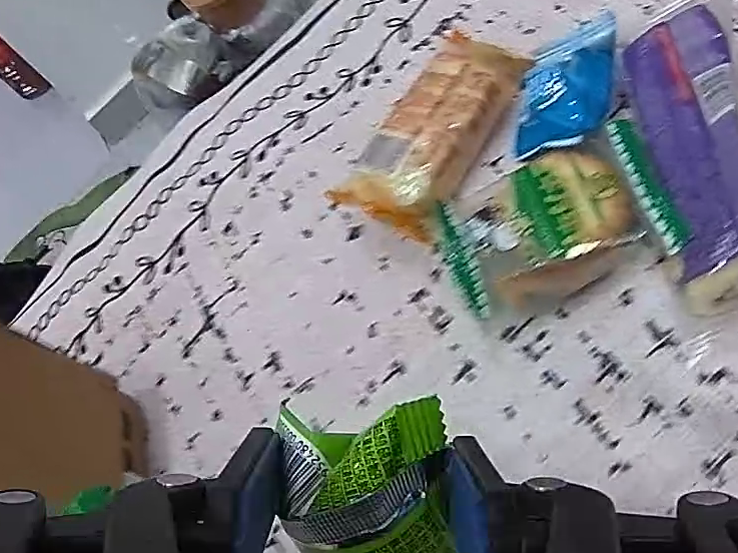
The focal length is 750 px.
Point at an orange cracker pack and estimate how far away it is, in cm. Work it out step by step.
Location: (445, 130)
Edges: (392, 107), (479, 159)
Apparent size = √((479 − 392)² + (159 − 107)²) = 101 px
Real size ≈ 4.3 cm
Distance from the camera = focal length × real size ÷ apparent size = 750 × 4.3 ÷ 101 = 31.9 cm
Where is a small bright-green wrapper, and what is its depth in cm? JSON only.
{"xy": [370, 501], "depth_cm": 12.8}
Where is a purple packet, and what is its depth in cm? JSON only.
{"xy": [710, 155], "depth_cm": 23.1}
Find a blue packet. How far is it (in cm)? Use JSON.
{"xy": [570, 95], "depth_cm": 26.9}
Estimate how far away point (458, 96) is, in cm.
29.9
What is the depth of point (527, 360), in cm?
26.0
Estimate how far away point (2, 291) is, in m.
1.093
